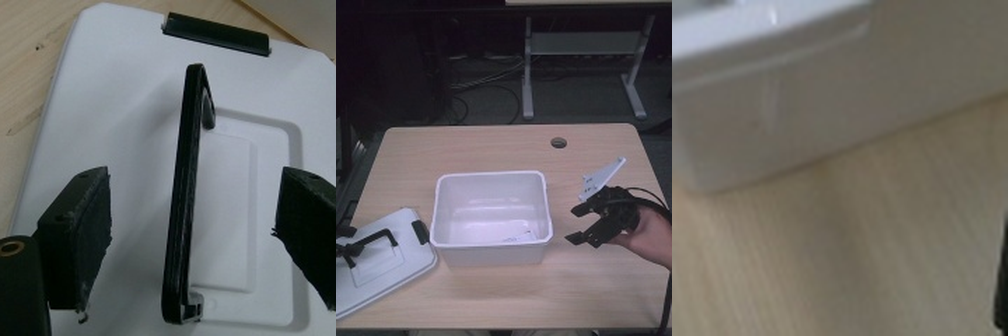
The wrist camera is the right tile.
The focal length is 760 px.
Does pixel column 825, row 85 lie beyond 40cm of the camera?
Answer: nope
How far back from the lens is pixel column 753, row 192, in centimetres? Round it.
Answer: approx. 25cm
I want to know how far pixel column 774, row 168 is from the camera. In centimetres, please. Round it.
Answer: approx. 24cm
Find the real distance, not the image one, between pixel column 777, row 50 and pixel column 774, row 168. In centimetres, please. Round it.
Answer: approx. 12cm
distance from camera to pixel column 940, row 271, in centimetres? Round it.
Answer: approx. 25cm
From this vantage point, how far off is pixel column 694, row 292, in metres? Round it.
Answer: approx. 0.24m
